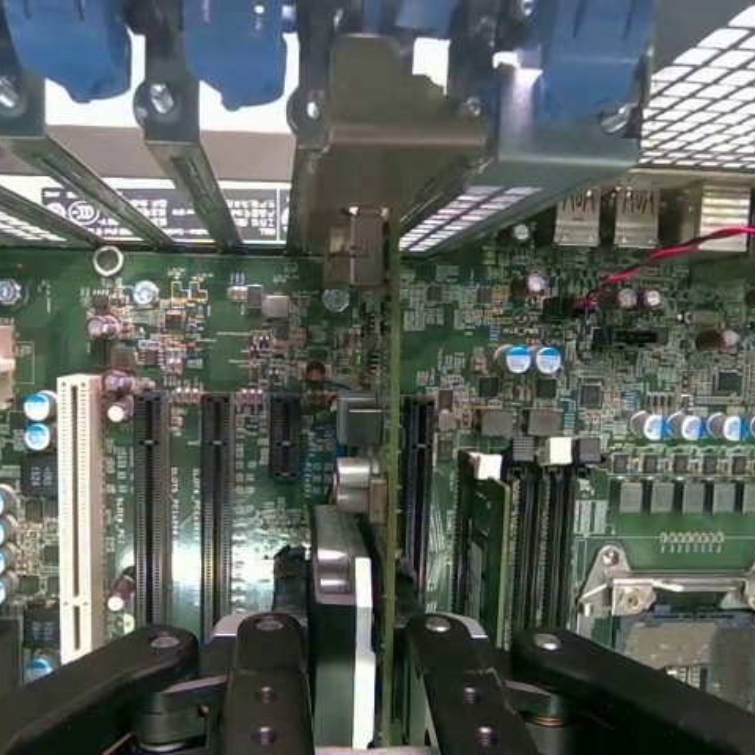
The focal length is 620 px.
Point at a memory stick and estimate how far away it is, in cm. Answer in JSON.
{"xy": [483, 534], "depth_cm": 18.1}
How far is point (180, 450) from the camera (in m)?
0.193
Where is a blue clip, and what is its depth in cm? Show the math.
Position in the image: (232, 47)
Edges: (184, 55), (285, 55)
Apparent size = 285 - 184 = 101 px
Real size ≈ 1.2 cm
Distance = focal length * real size / apparent size = 620 * 1.2 / 101 = 7.4 cm
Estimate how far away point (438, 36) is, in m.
0.078
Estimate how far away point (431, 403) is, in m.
0.187
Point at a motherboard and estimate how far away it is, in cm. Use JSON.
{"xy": [249, 316], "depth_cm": 19.1}
